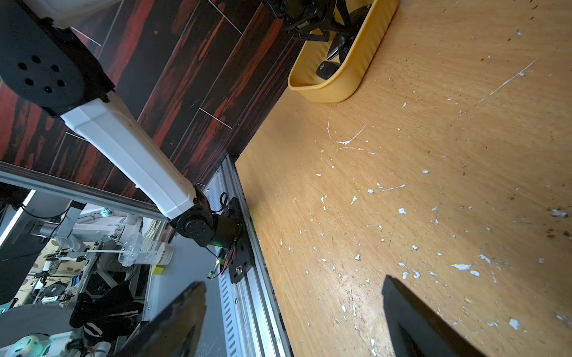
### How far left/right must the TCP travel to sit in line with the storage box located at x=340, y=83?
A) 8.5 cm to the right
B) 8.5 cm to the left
A) 8.5 cm to the right

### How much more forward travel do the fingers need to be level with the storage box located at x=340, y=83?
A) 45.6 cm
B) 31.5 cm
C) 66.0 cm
B) 31.5 cm

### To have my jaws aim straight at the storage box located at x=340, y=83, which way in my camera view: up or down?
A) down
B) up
B) up

